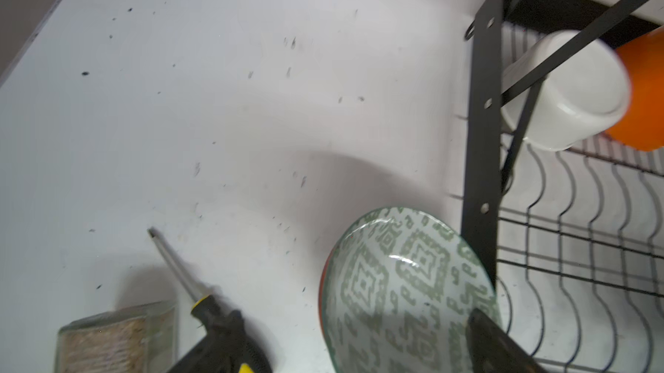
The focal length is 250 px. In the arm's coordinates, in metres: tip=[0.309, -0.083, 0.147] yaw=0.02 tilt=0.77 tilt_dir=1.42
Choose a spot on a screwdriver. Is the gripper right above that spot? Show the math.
Screwdriver: at (253, 369)
Going straight down, the gripper lands at: (333, 296)
Offset right in the image ≈ -0.053 m
Offset up in the image ≈ -0.050 m
Image right, in the arm's axes = (cos(yaw), sin(yaw)) = (cos(0.02), sin(0.02)) = (1.000, 0.020)
Image up, in the arm's axes = (-sin(yaw), cos(yaw)) = (-0.020, 1.000)
Move = offset right · image right + offset up · image up = -0.053 · (1.000, 0.020) + (-0.050) · (-0.020, 1.000) = (-0.052, -0.051) m
Goal = tip + move = (0.309, -0.083) + (-0.052, -0.051) = (0.257, -0.134) m
Distance to move = √((-0.052)² + (-0.051)²) = 0.073 m
Lined up (within 0.02 m)? 0.073 ≥ 0.02, so no
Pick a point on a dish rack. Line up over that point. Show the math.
Dish rack: at (581, 219)
Going straight down, the gripper lands at: (333, 296)
Offset right in the image ≈ 0.275 m
Offset up in the image ≈ 0.058 m
Image right, in the arm's axes = (cos(yaw), sin(yaw)) = (cos(0.02), sin(0.02)) = (1.000, 0.020)
Image up, in the arm's axes = (-sin(yaw), cos(yaw)) = (-0.020, 1.000)
Move = offset right · image right + offset up · image up = 0.275 · (1.000, 0.020) + 0.058 · (-0.020, 1.000) = (0.274, 0.064) m
Goal = tip + move = (0.309, -0.083) + (0.274, 0.064) = (0.583, -0.019) m
Distance to move = √(0.274² + 0.064²) = 0.281 m
Already lined up (within 0.02 m)? 0.281 ≥ 0.02, so no
